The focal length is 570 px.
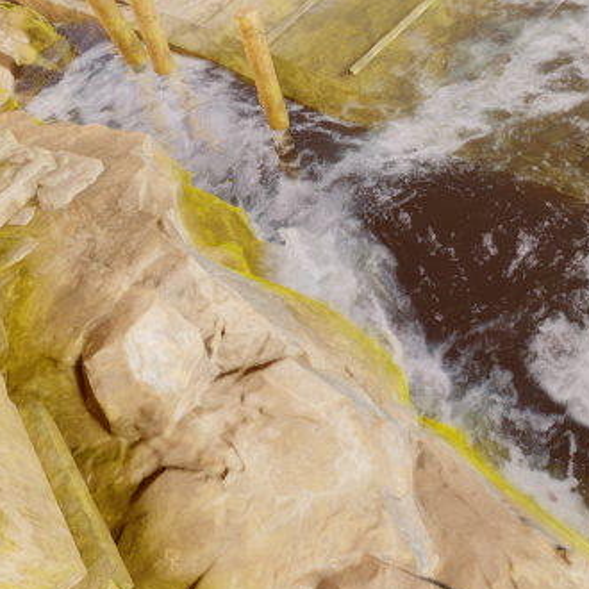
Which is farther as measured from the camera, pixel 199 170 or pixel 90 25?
pixel 90 25

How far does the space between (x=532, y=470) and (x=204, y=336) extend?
2.87 meters

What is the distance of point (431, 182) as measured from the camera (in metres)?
7.16

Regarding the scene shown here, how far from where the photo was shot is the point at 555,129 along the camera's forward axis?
648 centimetres

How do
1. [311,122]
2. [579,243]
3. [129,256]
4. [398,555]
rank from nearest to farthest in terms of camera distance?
[398,555]
[129,256]
[579,243]
[311,122]

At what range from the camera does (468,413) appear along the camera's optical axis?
5.30 metres

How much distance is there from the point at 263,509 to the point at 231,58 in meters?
6.99

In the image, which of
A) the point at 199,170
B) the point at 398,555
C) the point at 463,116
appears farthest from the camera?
the point at 199,170

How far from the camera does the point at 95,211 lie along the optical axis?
17.2 ft

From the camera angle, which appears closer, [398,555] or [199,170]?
[398,555]

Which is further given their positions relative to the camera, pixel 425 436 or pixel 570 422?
pixel 570 422

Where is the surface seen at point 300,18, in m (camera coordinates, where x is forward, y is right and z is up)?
(8.71, 0.08, 4.29)

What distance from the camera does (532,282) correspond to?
21.0 feet

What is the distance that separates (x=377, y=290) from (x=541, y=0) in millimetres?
4848

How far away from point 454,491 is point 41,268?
375 cm

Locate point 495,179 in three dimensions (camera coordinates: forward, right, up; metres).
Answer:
(6.41, 2.19, 1.28)

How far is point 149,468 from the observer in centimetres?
379

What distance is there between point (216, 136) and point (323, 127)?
2.18m

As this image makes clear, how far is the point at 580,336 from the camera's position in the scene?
5.95 m

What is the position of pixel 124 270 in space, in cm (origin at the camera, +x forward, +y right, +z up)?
(467, -143, 21)

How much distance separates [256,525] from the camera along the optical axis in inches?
136

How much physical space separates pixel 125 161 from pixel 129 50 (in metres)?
4.25

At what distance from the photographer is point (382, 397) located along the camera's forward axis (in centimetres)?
432
